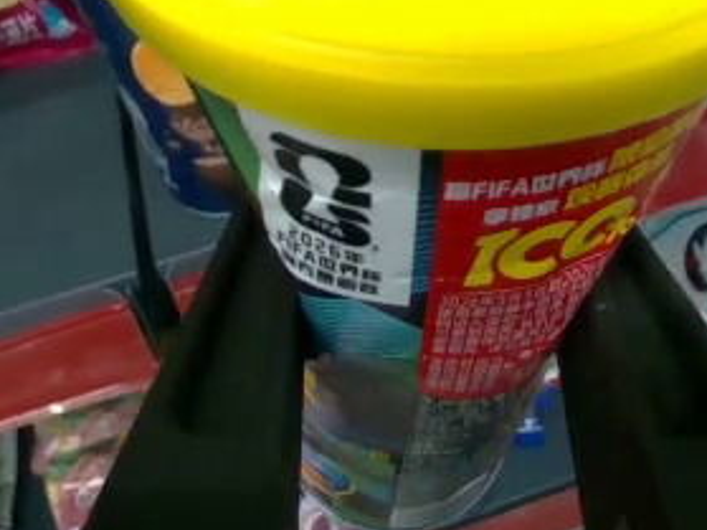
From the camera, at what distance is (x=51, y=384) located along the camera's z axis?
32.9 centimetres

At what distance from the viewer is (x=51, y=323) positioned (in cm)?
31.8

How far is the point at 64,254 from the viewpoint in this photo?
1.119 feet

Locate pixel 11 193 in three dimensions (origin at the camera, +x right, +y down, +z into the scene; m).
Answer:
(-0.154, -0.032, 0.370)

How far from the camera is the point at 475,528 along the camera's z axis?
0.658 m

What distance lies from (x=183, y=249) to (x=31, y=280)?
0.064m

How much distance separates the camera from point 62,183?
1.211 feet

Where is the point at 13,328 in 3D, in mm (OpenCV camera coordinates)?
(-131, 24, 320)

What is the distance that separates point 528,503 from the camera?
0.659 meters

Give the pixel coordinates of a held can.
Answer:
[467,125]

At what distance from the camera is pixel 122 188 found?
0.360 m

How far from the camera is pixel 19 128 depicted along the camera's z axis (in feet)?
1.313
